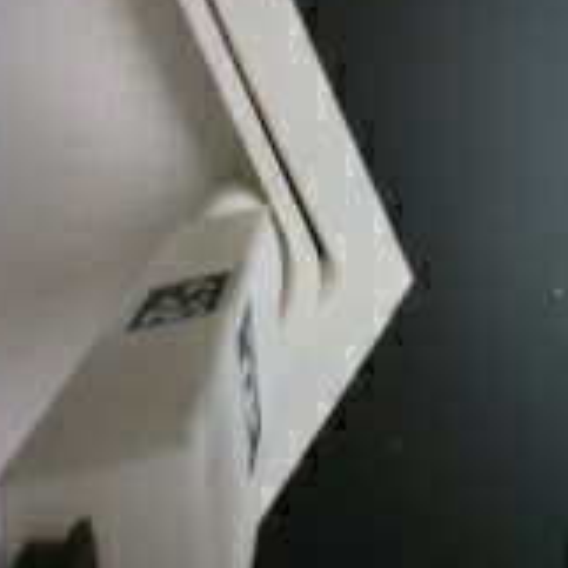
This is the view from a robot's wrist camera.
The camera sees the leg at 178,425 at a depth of 8 cm.
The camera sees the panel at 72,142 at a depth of 21 cm.
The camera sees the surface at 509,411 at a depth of 25 cm.
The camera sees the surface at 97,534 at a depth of 8 cm.
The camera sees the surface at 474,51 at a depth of 23 cm.
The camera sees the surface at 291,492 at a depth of 24 cm.
